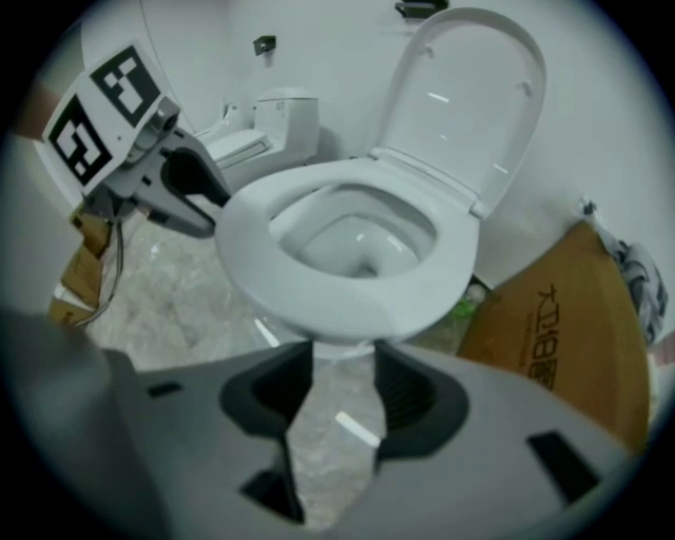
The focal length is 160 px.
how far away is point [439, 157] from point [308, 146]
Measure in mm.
Roughly 651mm
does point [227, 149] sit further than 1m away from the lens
No
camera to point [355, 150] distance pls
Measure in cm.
Roughly 75cm
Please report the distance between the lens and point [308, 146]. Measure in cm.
Roughly 70cm
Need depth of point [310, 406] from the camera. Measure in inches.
Roughly 18in
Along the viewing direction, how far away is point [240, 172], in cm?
Roughly 59cm
